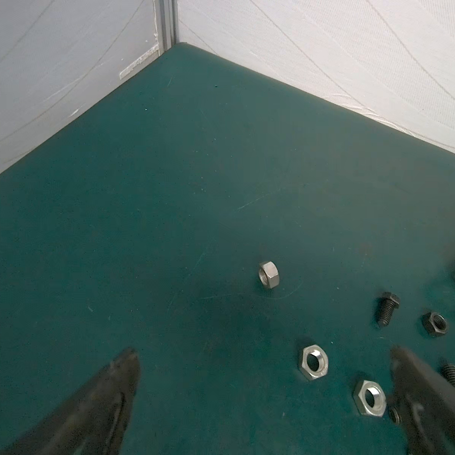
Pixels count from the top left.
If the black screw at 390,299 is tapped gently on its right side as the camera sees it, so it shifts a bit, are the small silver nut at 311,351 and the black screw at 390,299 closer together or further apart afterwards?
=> Closer together.
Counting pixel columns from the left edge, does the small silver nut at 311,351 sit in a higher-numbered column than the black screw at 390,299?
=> No.
